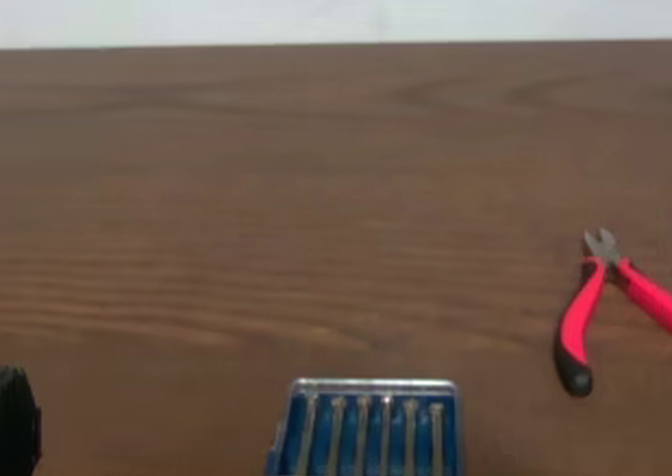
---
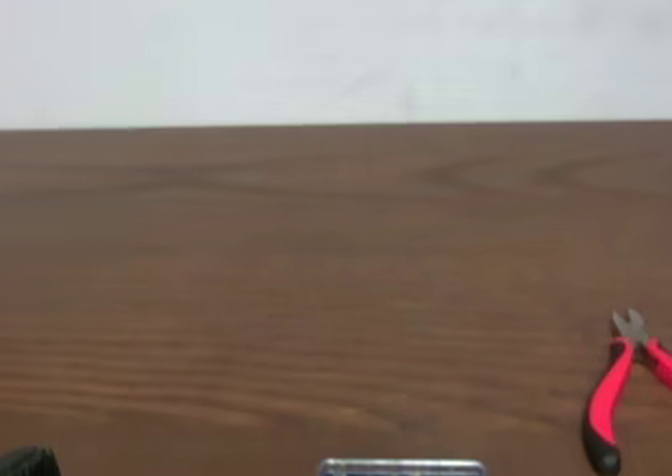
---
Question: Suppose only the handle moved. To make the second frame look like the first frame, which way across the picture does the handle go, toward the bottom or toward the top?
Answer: toward the top

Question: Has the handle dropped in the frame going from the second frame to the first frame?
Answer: no

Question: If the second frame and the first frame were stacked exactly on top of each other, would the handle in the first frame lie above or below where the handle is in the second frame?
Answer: above

